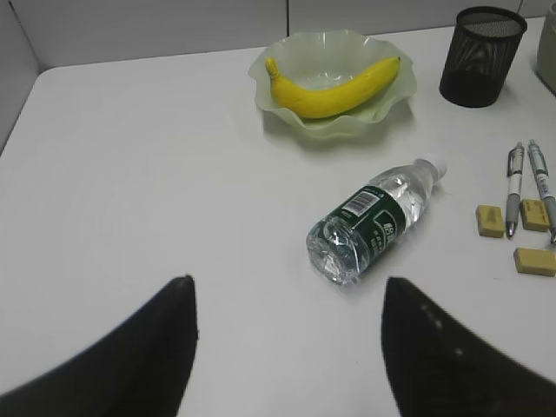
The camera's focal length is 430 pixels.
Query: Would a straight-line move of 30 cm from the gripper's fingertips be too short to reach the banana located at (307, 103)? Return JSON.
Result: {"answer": true}
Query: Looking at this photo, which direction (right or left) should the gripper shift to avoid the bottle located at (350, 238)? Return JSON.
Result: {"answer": "left"}
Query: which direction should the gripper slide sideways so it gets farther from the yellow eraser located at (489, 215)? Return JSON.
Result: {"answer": "left"}
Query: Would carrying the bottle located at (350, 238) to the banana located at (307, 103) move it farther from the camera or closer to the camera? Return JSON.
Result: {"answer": "farther"}
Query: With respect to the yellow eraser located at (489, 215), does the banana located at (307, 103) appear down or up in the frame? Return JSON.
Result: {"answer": "up"}
